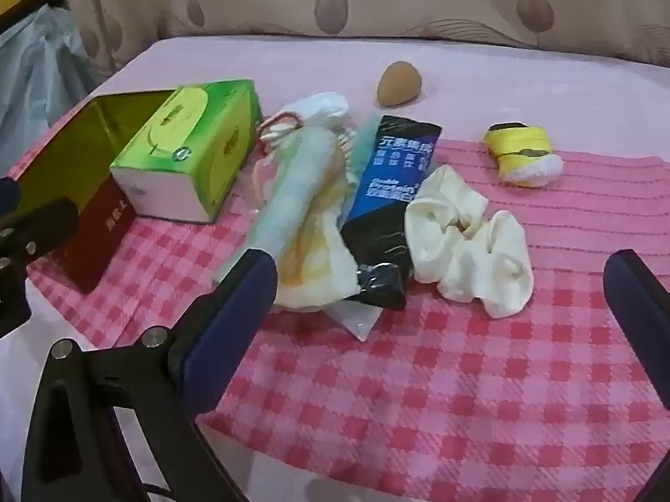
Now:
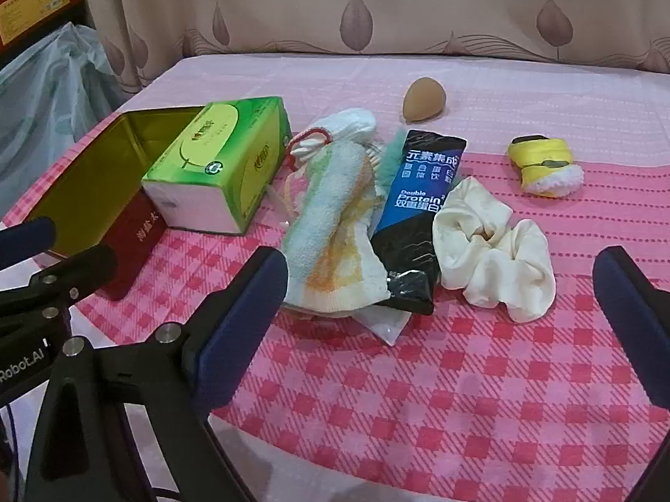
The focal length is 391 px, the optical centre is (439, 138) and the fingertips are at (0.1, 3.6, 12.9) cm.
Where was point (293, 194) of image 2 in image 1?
[262, 181]
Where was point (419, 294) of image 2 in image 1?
[391, 288]
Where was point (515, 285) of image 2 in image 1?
[491, 279]
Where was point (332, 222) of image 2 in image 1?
[301, 212]
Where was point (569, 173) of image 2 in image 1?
[548, 162]
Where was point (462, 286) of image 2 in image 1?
[436, 279]
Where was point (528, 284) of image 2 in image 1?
[505, 278]
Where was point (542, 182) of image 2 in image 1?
[521, 172]
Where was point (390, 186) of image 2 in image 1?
[362, 174]
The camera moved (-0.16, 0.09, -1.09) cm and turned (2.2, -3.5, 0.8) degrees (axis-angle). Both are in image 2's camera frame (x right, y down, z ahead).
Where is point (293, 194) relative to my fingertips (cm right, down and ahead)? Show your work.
Same point in image 1: (262, 181)
Lens distortion: too large to triangulate
Estimated depth ~ 25.6 cm
Right of the camera ~ -10.1 cm
Down from the camera ~ 3.9 cm
Offset = (right, down, depth) - fingertips = (-10.1, 3.9, 25.6) - (0.1, 3.6, 12.9) = (-10.2, 0.3, 12.7) cm
Would closing now pinch that exact spot? no
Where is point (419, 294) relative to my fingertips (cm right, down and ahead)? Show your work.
Same point in image 1: (391, 288)
Lens distortion: small
With the camera's turn undone = (391, 288) rotated by (-2.2, 3.5, -0.8) degrees = (417, 305)
Shift in y = 305 - 294 = 11 px
Pixels from centre = 305 - 138 = 167 px
Depth = (focal length * move down - pixels from centre * move ahead) / shift = (391 * 0.09 - 167 * (-1.09)) / 11 = (35.19 - (-182.03)) / 11 = 217.22 / 11 = 19.7 cm
Right of the camera ~ -1.1 cm
Down from the camera ~ 8.3 cm
Offset = (right, down, depth) - fingertips = (-1.1, 8.3, 19.7) - (0.1, 3.6, 12.9) = (-1.2, 4.7, 6.8) cm
Would closing now pinch that exact spot? no
